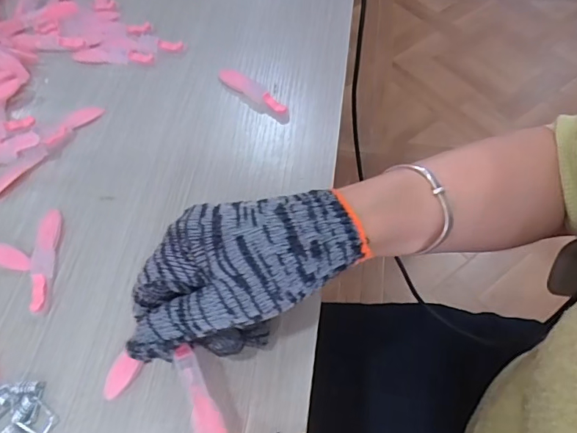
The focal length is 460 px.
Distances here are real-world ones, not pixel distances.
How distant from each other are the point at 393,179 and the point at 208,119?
0.568 feet

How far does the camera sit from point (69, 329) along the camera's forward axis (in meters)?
0.285

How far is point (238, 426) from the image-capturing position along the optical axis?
0.839 feet

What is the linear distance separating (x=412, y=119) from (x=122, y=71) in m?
1.047

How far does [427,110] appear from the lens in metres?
1.325

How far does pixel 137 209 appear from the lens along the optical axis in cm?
33.0

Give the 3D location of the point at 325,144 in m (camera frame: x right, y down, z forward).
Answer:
(0.028, -0.055, 0.356)

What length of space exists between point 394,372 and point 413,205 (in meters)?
0.225

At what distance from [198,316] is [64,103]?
10.26 inches

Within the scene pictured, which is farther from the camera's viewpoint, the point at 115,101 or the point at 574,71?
the point at 574,71

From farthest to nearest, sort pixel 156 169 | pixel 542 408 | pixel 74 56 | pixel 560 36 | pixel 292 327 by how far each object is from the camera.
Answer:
pixel 560 36 > pixel 74 56 > pixel 156 169 > pixel 292 327 > pixel 542 408

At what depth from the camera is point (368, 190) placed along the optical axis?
10.31 inches

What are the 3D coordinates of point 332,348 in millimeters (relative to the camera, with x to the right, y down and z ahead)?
(42, 126, 441)

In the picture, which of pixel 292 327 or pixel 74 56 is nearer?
pixel 292 327

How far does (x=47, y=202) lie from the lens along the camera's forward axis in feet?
1.102

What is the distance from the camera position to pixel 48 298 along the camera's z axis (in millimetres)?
296

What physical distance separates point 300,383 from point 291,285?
7.4 cm

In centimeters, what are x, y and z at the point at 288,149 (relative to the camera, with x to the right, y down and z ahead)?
(0.0, -5.3, 36.4)

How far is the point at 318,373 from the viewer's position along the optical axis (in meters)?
0.437

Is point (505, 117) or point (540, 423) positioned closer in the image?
point (540, 423)

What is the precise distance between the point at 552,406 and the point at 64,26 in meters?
0.475

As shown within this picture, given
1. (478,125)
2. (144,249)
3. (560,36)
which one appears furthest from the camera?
(560,36)

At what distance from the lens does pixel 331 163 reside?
0.349 m
